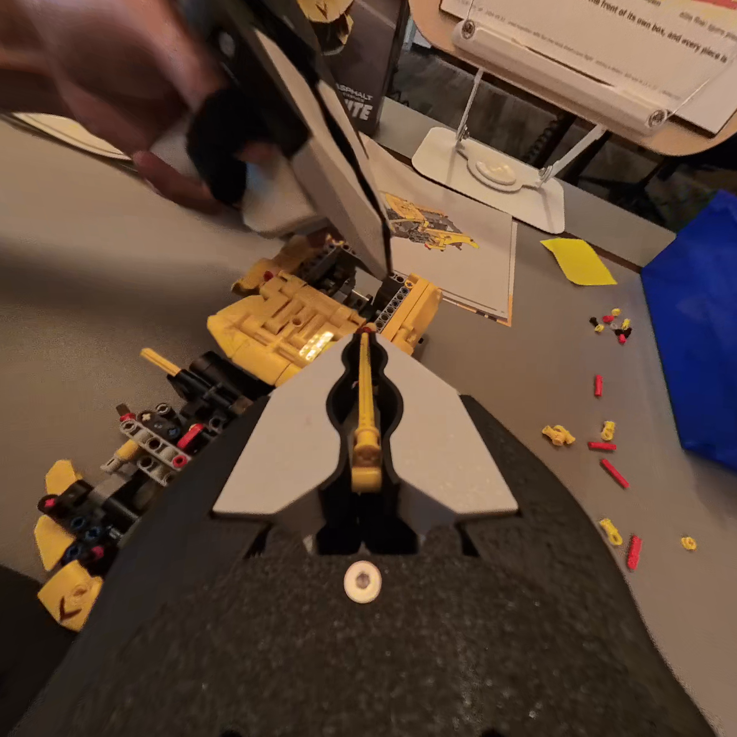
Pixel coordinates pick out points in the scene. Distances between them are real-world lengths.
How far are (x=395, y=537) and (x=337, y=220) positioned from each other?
0.169 m

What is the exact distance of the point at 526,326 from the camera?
30.5 cm

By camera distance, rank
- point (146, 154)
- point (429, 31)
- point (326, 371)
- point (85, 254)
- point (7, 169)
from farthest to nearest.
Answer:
point (429, 31)
point (7, 169)
point (85, 254)
point (146, 154)
point (326, 371)

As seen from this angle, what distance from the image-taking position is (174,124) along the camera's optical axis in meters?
0.159

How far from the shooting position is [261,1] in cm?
11.9

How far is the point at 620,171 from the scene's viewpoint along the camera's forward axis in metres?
2.446

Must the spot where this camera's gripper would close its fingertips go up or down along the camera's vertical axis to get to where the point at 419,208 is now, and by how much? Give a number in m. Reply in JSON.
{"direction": "up", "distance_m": 0.171}

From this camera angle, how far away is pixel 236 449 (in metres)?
0.078

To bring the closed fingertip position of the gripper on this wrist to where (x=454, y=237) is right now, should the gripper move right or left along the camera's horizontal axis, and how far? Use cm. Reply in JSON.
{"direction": "right", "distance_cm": 9.8}

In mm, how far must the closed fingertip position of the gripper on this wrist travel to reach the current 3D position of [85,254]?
230

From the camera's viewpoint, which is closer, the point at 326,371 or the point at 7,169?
the point at 326,371

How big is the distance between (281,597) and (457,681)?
0.027 metres

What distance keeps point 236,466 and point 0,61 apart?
0.740ft

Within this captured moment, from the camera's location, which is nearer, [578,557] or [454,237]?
[578,557]

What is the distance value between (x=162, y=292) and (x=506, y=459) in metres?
0.252

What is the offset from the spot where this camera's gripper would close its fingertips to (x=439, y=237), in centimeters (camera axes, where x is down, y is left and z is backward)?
(-13.0, -8.0, -19.1)

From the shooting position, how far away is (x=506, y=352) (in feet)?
0.918

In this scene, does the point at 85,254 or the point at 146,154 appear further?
the point at 85,254

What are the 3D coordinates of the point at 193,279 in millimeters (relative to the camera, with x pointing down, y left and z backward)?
(-69, 135, -239)

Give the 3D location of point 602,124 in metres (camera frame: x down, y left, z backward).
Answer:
(-0.239, -0.229, -0.303)

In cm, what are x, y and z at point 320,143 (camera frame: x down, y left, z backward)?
(-9.1, 1.9, -12.5)

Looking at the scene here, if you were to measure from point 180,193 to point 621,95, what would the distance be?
377 millimetres

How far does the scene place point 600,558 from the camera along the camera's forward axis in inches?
2.21

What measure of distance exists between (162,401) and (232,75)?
0.167 meters

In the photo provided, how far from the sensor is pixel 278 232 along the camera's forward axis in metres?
0.157

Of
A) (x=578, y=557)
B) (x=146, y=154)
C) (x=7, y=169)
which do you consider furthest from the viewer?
(x=7, y=169)

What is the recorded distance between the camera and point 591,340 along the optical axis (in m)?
0.318
